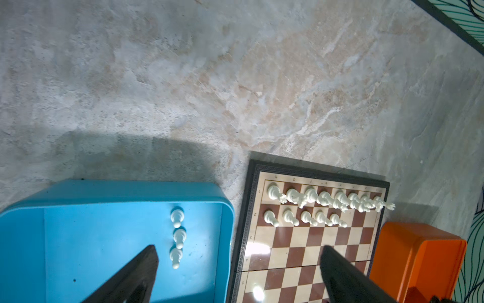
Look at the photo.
Could a small rightward step, from the camera's view, help line the gripper up with the white pawn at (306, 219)?
yes

Sweeping sideways from the photo's centre, which direction gets you to the edge without ever passing the blue tray at (74, 231), right or left?
right

If each half of the frame held a separate inventory, which half's inventory, left or right, would contain the blue tray at (74, 231)?
left

